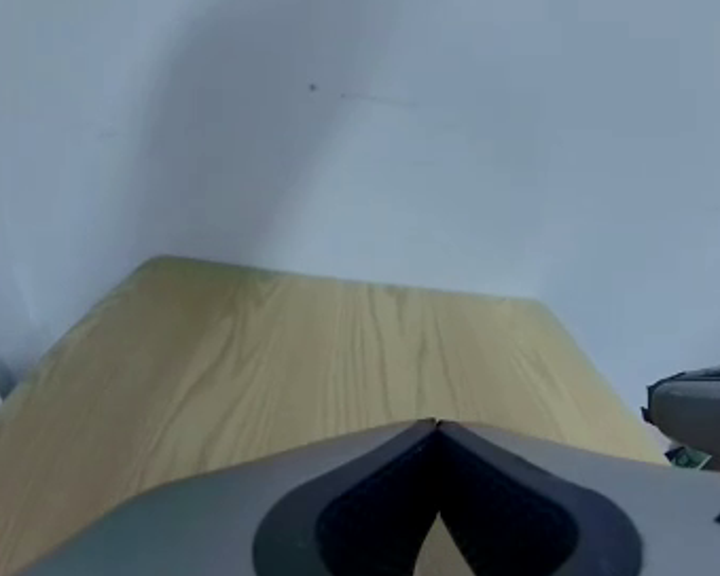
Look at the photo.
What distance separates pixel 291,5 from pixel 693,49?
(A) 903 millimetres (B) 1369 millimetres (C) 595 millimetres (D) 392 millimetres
C
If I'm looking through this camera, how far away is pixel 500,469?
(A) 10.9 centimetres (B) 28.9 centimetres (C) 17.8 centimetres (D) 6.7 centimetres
D
